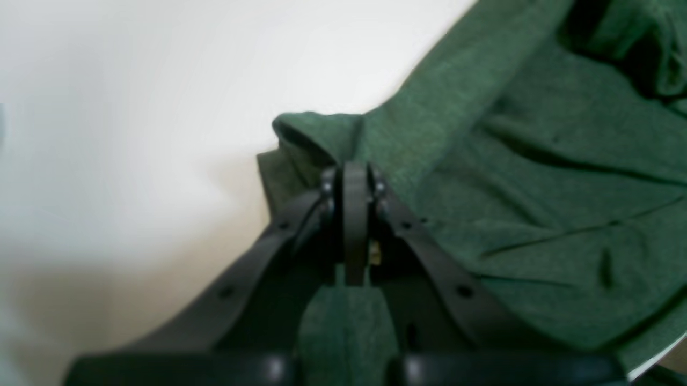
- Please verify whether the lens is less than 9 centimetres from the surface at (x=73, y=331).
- no
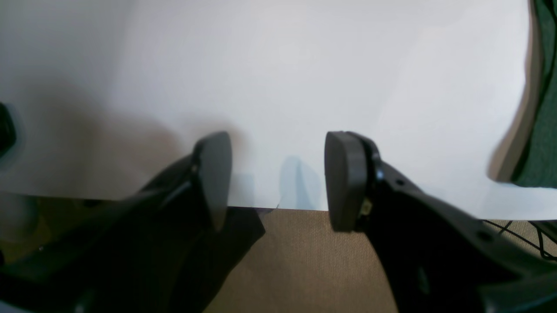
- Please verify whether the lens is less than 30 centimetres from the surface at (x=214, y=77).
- yes
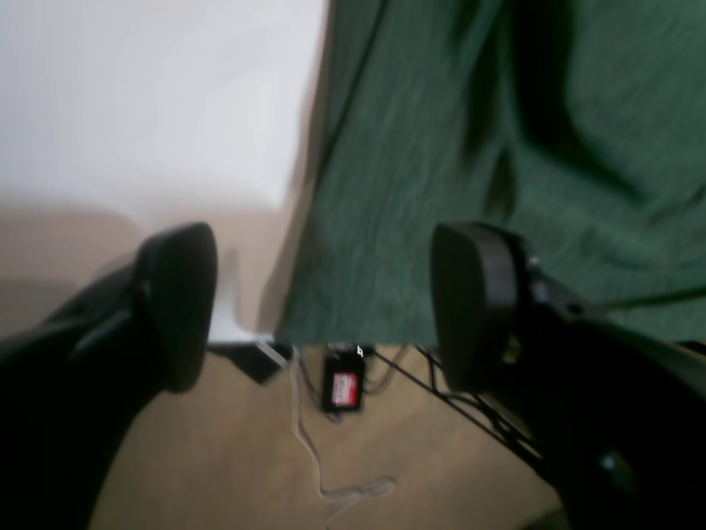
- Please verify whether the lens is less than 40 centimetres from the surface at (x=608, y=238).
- yes
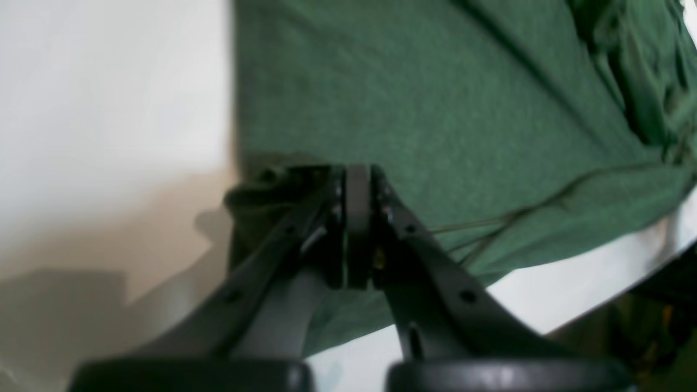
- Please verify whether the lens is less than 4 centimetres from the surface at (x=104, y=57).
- no
